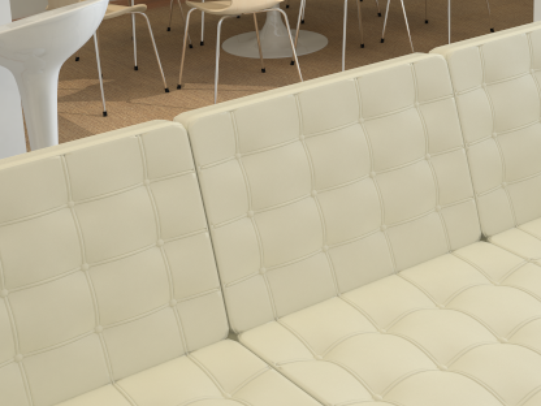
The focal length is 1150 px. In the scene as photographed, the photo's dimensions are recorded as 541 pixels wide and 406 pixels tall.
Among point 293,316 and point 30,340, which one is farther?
point 293,316

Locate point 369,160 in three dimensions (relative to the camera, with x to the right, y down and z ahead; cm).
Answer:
(24, -10, 282)

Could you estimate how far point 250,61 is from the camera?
6295 millimetres

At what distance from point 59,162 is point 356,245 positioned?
0.79 m

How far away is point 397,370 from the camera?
248 centimetres

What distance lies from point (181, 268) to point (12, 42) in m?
1.03

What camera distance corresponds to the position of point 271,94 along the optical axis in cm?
269

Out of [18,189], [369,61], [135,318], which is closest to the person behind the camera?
[18,189]

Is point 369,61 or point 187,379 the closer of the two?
point 187,379

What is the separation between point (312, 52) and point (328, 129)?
372cm

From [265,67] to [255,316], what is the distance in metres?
3.67

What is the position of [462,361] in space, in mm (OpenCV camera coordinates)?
(408, 333, 2517)

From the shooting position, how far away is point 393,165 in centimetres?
286

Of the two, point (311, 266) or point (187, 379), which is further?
point (311, 266)

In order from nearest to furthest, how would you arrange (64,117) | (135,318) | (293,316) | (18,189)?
(18,189)
(135,318)
(293,316)
(64,117)

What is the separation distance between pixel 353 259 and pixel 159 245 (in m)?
0.52

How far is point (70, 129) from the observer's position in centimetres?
538

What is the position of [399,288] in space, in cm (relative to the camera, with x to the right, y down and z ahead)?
(31, 20, 280)

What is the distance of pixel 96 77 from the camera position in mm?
6151

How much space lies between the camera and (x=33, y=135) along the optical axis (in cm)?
350

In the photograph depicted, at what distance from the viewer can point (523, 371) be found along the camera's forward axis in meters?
2.46

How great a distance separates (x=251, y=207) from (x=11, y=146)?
1.49 m

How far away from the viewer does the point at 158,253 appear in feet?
8.26
